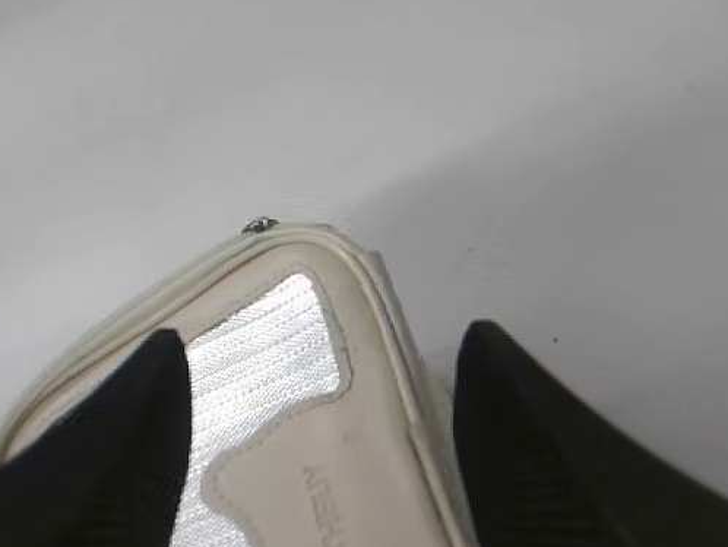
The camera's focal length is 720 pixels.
1. Which sits in front relative to the camera, pixel column 398, row 129 or pixel column 475, row 440?
[A] pixel column 398, row 129
[B] pixel column 475, row 440
B
2. Which sits in front relative to the camera, pixel column 301, row 101 or pixel column 436, row 356?
[A] pixel column 436, row 356
[B] pixel column 301, row 101
A
3. Which sits in front relative to the camera, pixel column 546, row 189 or pixel column 597, row 363?
[A] pixel column 546, row 189
[B] pixel column 597, row 363
B
4. How far away from the viewer does pixel column 518, row 231 sit?
[A] 35 centimetres
[B] 53 centimetres
[C] 24 centimetres
A
